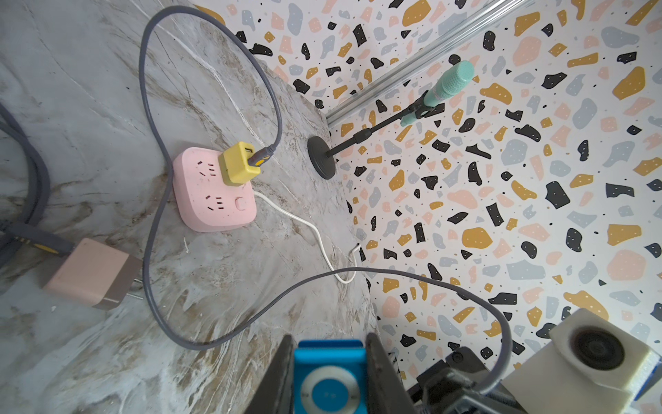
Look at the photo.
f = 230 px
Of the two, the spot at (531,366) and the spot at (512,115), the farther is the spot at (512,115).
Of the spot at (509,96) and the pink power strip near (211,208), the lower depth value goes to the pink power strip near (211,208).
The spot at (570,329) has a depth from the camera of 14 centimeters.
